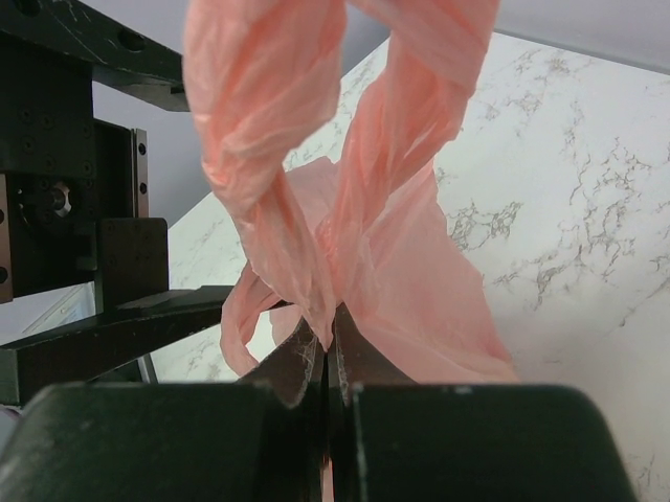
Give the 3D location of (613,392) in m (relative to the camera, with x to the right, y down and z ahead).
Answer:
(0.225, 0.113, 0.324)

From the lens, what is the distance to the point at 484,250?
43.9cm

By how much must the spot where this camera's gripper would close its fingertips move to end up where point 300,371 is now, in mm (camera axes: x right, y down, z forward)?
(-5, 4, -65)

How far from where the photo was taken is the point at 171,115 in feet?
2.236

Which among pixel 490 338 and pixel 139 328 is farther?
pixel 490 338

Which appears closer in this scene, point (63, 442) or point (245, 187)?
point (63, 442)

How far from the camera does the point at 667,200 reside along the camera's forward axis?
0.382m

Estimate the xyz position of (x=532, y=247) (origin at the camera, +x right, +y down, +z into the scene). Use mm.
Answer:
(204, -5, 416)

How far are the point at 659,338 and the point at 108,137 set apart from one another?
1.363 ft

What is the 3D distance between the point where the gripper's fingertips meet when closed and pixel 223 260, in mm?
499

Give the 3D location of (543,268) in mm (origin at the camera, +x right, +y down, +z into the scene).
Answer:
(207, 16, 400)

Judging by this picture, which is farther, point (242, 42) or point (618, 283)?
point (618, 283)

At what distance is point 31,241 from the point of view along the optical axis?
5.95 inches

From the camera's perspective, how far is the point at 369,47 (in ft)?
2.589

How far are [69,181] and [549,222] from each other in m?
0.420

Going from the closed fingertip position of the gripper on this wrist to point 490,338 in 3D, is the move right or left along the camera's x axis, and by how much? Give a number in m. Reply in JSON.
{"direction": "right", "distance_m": 0.150}

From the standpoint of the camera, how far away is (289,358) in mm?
92

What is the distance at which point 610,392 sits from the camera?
32.4 cm

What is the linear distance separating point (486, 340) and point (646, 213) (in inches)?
7.64

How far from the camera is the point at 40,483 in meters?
0.030

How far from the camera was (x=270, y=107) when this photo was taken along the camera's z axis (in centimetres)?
9.0

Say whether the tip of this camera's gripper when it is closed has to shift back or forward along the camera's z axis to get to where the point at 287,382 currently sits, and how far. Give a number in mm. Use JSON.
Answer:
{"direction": "back", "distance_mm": 71}

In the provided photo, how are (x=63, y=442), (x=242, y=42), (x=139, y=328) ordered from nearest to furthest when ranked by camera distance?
(x=63, y=442) < (x=242, y=42) < (x=139, y=328)

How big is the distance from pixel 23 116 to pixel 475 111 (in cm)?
52.9

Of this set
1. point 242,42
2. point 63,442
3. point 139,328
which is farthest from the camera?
point 139,328

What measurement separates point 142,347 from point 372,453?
0.491ft

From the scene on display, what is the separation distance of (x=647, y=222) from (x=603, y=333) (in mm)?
120
